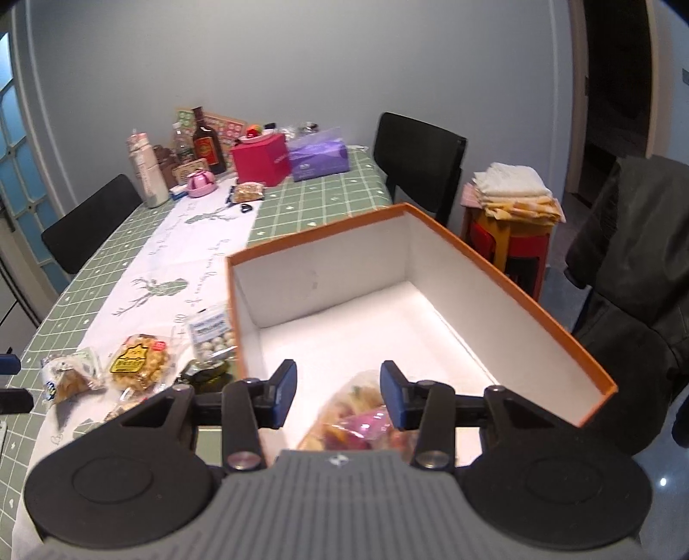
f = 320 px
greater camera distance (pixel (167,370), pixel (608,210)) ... Pixel (608,210)
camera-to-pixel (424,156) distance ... 0.666 meters
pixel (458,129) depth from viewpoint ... 0.996 meters
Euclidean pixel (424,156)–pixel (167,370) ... 0.649 meters
